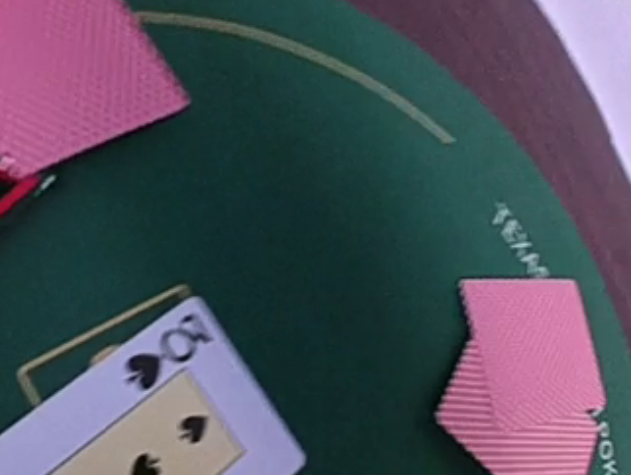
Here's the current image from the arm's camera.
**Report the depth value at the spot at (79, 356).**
169mm

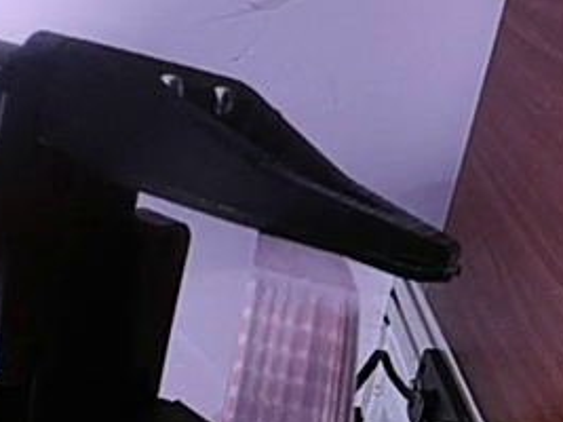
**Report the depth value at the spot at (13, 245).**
134mm

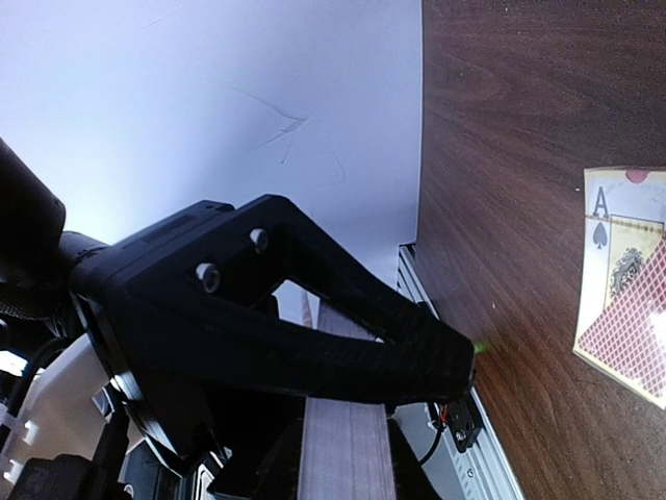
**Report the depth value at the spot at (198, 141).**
435mm

